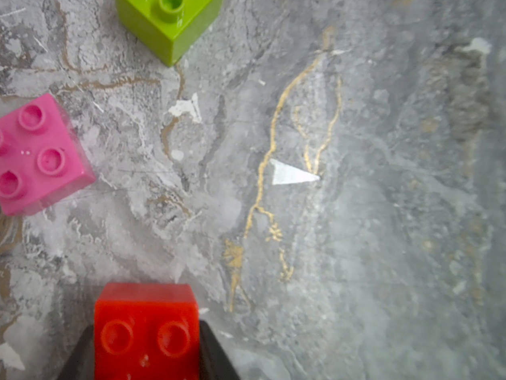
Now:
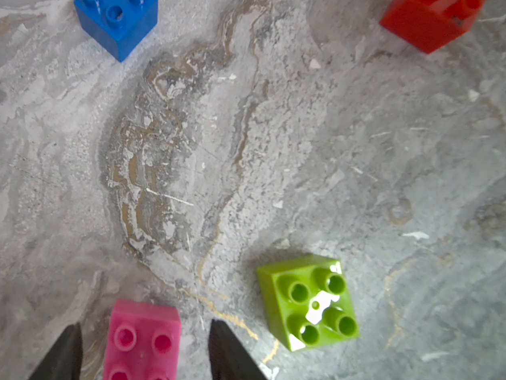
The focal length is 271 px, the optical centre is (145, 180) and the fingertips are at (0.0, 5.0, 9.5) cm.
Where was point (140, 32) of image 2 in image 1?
out of view
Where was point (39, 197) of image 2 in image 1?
out of view
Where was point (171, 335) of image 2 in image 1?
[37, 104]
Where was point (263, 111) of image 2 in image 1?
out of view
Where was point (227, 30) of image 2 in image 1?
out of view
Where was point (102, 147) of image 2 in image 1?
out of view
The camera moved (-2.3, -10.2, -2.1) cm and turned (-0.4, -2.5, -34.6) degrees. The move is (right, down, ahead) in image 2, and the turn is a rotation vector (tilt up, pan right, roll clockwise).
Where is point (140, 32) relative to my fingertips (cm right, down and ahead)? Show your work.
Same point in image 1: out of view, so can't triangulate
Depth ~ 14.6 cm
Right of the camera ~ -0.3 cm
Down from the camera ~ -7.5 cm
Offset = (right, down, depth) - fingertips = (-0.3, -7.5, 14.6) - (0.0, 5.0, 9.5) = (-0.3, -12.5, 5.1) cm
Is that point where the fingertips would close? no
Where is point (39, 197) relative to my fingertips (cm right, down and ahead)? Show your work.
Same point in image 1: out of view, so can't triangulate
Depth ~ 14.5 cm
Right of the camera = (x - centre x) * depth / focal length = (39 - 145) * 14.5 / 271 = -5.7 cm
Down from the camera = (y - centre y) * depth / focal length = (197 - 180) * 14.5 / 271 = 0.9 cm
Offset = (right, down, depth) - fingertips = (-5.7, 0.9, 14.5) - (0.0, 5.0, 9.5) = (-5.7, -4.1, 5.0) cm
Is that point where the fingertips would close? no
